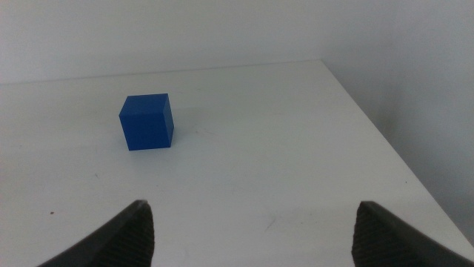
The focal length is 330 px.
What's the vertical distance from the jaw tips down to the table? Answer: 14.2 centimeters
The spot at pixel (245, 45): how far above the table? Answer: 3.8 centimeters
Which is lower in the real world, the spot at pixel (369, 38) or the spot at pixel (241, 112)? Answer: the spot at pixel (241, 112)
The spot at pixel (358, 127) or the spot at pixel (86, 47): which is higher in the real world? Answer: the spot at pixel (86, 47)
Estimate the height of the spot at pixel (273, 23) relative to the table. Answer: 7.4 centimeters
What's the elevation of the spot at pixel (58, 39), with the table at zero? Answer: 7.3 centimeters
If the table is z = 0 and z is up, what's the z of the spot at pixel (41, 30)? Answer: 9.1 centimeters
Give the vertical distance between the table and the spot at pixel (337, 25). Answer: 6.2 centimeters
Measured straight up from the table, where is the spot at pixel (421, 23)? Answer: 7.7 centimeters
